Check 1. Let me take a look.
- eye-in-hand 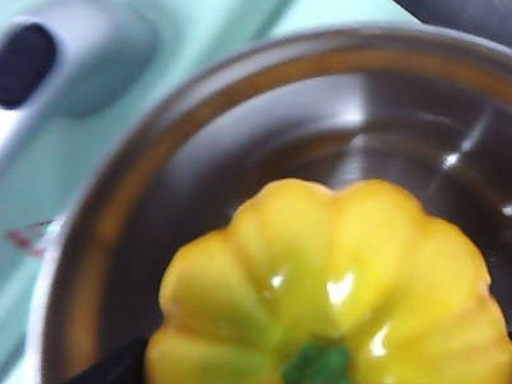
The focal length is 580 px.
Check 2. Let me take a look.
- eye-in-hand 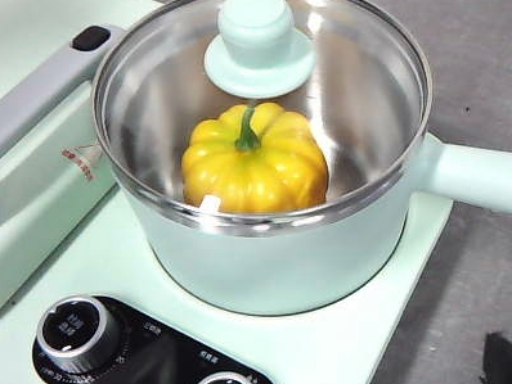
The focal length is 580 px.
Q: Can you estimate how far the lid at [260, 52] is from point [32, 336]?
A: 18.6 cm
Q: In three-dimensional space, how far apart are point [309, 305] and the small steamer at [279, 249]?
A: 6.2 cm
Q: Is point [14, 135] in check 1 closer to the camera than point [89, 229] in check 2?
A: Yes
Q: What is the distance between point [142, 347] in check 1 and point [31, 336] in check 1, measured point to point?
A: 3.8 cm
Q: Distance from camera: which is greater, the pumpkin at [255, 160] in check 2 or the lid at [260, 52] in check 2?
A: The pumpkin
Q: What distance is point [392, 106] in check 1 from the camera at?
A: 15.0 cm
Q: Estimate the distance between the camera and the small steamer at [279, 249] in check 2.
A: 24.8 cm
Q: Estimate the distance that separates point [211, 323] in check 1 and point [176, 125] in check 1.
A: 5.3 cm
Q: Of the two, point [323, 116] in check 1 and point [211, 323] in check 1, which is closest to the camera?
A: Point [211, 323] in check 1
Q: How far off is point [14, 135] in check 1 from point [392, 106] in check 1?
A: 9.8 cm
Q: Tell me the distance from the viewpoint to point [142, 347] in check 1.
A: 11.7 cm
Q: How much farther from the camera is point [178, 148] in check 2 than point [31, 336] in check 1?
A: 19.0 cm
